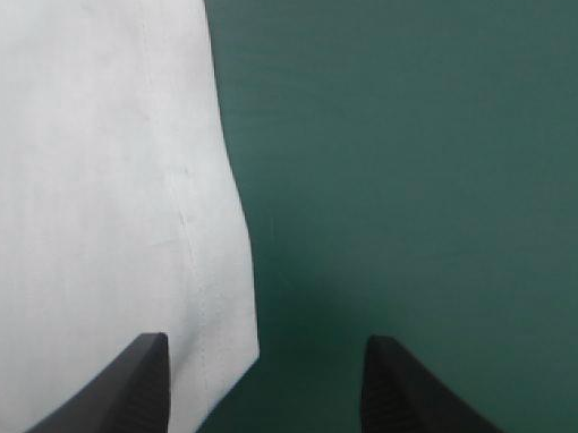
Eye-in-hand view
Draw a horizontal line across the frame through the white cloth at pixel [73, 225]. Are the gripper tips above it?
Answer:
No
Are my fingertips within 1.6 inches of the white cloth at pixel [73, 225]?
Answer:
No
